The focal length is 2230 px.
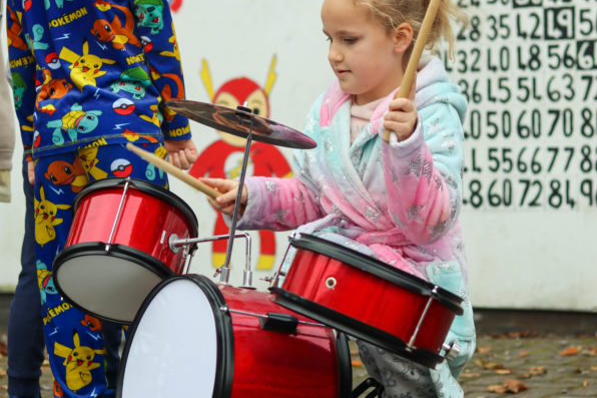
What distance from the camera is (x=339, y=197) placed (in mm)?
6265

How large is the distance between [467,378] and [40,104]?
380 centimetres

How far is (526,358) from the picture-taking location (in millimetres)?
11596

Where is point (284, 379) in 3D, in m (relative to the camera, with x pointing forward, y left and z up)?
(5.56, 0.03, -0.45)

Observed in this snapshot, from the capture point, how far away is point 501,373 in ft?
35.5

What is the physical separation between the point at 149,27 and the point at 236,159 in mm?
6503

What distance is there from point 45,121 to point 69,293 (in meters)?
0.86

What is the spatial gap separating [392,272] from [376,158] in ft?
2.67

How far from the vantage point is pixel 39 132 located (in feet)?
24.3

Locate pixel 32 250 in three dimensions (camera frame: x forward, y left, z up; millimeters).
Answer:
(8630, 1028, -198)

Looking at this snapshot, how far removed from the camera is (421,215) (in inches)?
224

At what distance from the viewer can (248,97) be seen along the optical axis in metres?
13.9

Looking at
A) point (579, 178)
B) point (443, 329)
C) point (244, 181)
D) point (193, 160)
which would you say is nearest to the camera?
point (443, 329)

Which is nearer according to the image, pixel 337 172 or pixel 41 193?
pixel 337 172

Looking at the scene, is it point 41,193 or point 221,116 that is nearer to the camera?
point 221,116

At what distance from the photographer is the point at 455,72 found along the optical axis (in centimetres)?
1309

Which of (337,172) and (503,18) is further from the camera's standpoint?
(503,18)

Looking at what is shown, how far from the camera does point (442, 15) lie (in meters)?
6.47

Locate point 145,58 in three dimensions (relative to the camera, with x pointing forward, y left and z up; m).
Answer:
(7.52, 0.51, 0.47)

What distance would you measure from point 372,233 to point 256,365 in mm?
805

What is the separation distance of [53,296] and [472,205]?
5839 millimetres

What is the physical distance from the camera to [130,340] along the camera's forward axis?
5.97 metres

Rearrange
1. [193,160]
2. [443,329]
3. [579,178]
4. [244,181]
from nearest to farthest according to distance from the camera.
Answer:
[443,329], [244,181], [193,160], [579,178]
